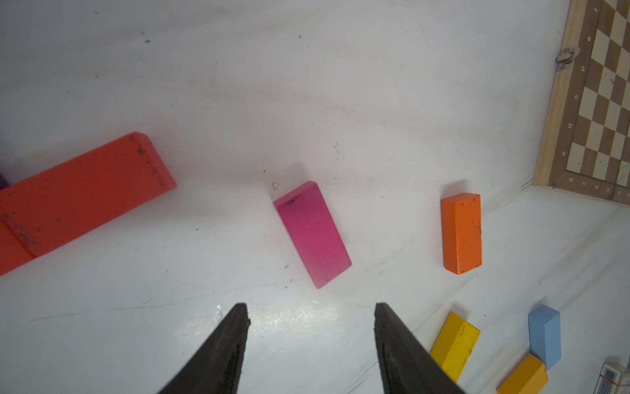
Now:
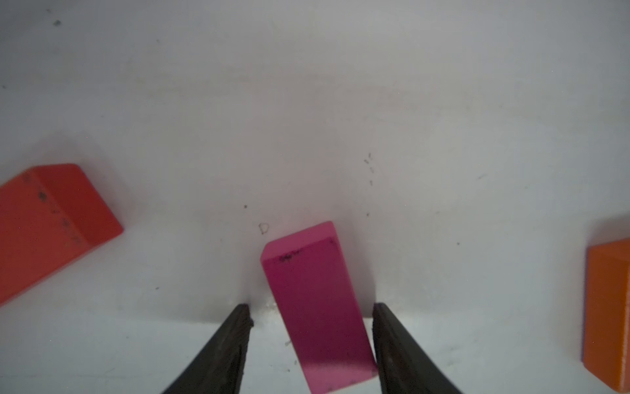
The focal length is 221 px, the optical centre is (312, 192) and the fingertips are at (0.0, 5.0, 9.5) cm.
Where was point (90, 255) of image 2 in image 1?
[159, 199]
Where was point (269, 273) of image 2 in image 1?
[281, 212]
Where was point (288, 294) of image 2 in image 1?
[294, 224]
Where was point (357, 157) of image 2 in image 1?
[329, 144]
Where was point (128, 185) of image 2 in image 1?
[184, 153]
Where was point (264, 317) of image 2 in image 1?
[275, 246]
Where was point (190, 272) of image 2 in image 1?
[224, 214]
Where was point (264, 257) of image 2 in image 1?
[277, 202]
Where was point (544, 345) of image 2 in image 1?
[425, 257]
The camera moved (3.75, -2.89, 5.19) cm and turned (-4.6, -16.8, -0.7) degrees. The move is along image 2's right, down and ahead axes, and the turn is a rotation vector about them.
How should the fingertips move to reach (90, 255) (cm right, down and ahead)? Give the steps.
Match in image 1: (159, 199)
Lens distortion: small
With the camera's turn undone = (159, 199) rotated by (4.6, 16.8, 0.7) degrees = (241, 180)
Shift in x = 241 − 90 = 151 px
Pixels from centre = 241 − 312 = -71 px
Depth = (focal length × move right − pixels from centre × move ahead) / shift = (221 × 3.75 − (-71) × 5.19) / 151 = (828.75 − (-368.49)) / 151 = 1197.24 / 151 = 7.9 cm
Right of the camera = (x − centre x) × depth / focal length = (90 − 312) × 7.9 / 221 = -7.9 cm
Down from the camera = (y − centre y) × depth / focal length = (255 − 192) × 7.9 / 221 = 2.3 cm
From the fingertips = (right, down, depth) − fingertips = (-7.9, 2.3, 7.9) − (0.0, 5.0, 9.5) = (-7.9, -2.7, -1.6) cm
Between the fingers? no
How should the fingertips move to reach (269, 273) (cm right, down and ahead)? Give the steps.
Match in image 1: (281, 212)
Lens distortion: small
With the camera's turn undone = (281, 212) rotated by (4.6, 16.8, 0.7) degrees = (346, 194)
Shift in y = 194 − 273 = -79 px
Pixels from centre = 194 − 192 = 2 px
Depth = (focal length × move down − pixels from centre × move ahead) / shift = (221 × (-2.89) − 2 × 5.19) / (-79) = (-638.69 − 10.38) / (-79) = -649.07 / (-79) = 8.2 cm
Right of the camera ≈ -1.6 cm
Down from the camera ≈ 2.8 cm
From the fingertips = (right, down, depth) − fingertips = (-1.6, 2.8, 8.2) − (0.0, 5.0, 9.5) = (-1.6, -2.2, -1.3) cm
Between the fingers? no
